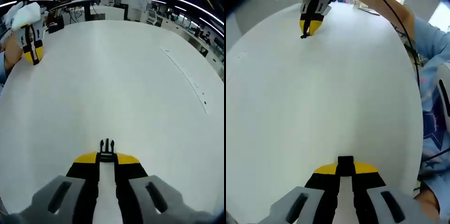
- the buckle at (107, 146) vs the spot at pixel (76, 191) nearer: The spot at pixel (76, 191)
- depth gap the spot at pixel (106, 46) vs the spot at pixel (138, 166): 6.4 in
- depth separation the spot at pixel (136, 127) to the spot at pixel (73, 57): 2.5 in
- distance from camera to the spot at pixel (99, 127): 5.5 in
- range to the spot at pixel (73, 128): 5.4 in
